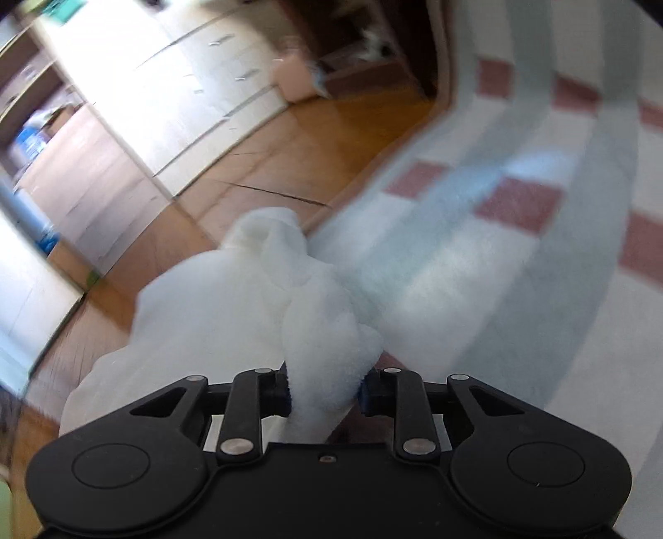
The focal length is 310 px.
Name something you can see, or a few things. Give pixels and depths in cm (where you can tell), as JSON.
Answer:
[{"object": "pink box", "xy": [292, 83], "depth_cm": 98.7}, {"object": "wooden floor", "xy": [257, 174]}, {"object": "garment", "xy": [232, 298]}]

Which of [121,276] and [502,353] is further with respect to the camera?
[121,276]

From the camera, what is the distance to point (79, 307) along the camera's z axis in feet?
3.401

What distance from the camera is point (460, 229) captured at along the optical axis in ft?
0.653

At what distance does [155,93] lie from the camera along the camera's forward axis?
0.882 metres

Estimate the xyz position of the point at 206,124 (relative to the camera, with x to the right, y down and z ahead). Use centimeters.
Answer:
(-48.8, -66.5, 104.7)

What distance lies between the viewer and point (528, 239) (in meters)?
0.159

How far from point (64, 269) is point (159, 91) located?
85.2cm

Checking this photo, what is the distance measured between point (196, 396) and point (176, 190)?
4.052 ft

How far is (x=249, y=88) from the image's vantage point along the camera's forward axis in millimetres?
1075

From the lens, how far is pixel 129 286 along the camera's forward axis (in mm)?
631

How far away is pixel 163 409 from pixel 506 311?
0.160 meters

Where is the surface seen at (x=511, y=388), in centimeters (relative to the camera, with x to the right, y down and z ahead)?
(8.6, 4.6, 12.0)

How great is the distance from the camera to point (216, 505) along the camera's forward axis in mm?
41

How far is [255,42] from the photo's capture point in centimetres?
98.8

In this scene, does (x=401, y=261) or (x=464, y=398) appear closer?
(x=464, y=398)

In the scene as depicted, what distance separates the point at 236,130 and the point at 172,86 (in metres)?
0.346

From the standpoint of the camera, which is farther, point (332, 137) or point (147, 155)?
point (147, 155)
